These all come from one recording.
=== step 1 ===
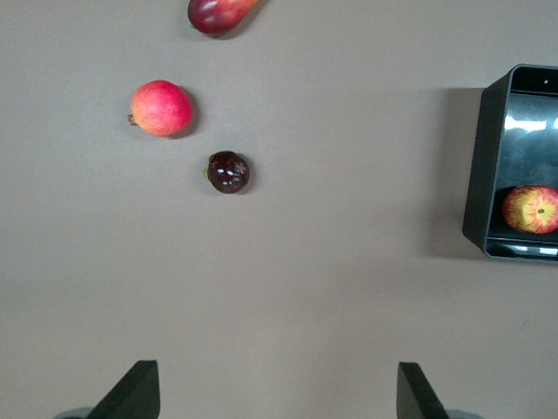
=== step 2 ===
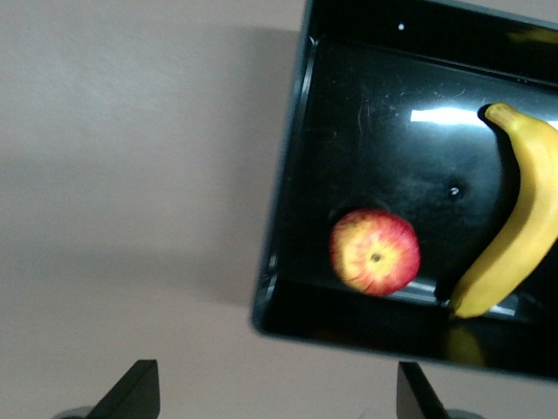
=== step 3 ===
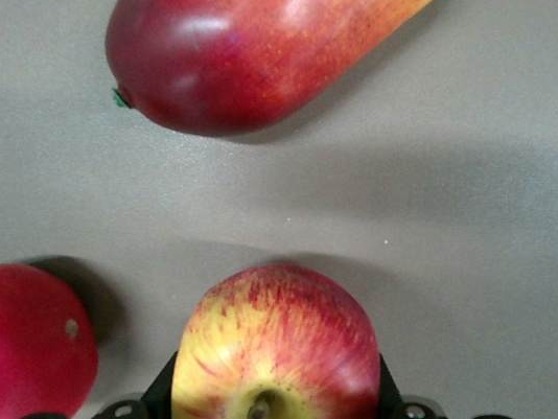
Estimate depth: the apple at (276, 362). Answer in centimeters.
About 11.3 centimetres from the camera.

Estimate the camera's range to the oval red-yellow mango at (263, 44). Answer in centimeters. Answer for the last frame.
12.0 centimetres.

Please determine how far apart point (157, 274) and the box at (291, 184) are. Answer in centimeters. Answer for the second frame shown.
That's roughly 15.5 centimetres.

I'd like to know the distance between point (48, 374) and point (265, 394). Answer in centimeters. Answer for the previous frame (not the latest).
It comes to 22.1 centimetres.

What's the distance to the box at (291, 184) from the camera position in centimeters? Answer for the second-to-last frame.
Its depth is about 37.0 centimetres.

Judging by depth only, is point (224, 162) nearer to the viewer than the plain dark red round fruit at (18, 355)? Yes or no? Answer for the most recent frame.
No

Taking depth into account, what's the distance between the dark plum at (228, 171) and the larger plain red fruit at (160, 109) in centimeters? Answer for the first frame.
They're about 12.0 centimetres apart.

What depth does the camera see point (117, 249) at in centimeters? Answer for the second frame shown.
I'd say 38.9 centimetres.

